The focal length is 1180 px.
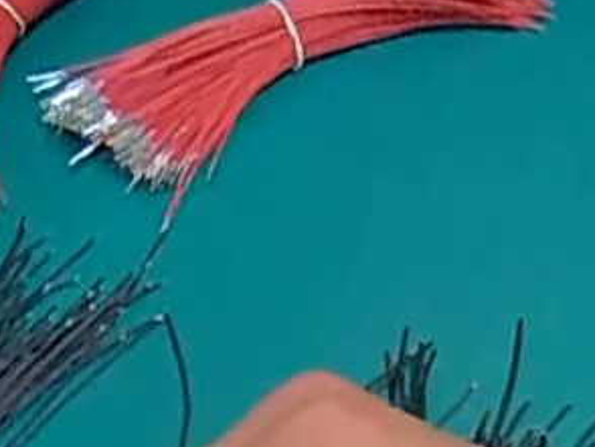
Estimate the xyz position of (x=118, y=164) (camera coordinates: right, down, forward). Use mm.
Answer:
(-70, -23, 463)

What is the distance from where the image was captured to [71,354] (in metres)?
0.404

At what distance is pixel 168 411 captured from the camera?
1.298 feet

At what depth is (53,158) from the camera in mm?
464

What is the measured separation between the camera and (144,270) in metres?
0.431

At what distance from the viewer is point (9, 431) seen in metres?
0.381

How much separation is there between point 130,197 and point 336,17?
141mm

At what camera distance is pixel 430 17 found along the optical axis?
1.773 ft

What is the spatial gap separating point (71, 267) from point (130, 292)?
0.081 ft

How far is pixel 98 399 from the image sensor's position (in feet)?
1.293

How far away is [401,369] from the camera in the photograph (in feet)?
1.332

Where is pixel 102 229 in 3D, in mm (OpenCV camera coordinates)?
(-74, 2, 445)

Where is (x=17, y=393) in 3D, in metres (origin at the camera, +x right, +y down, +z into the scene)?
(-0.093, 0.056, 0.391)

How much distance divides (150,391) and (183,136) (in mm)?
120

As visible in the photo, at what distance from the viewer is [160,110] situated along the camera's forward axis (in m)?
0.479
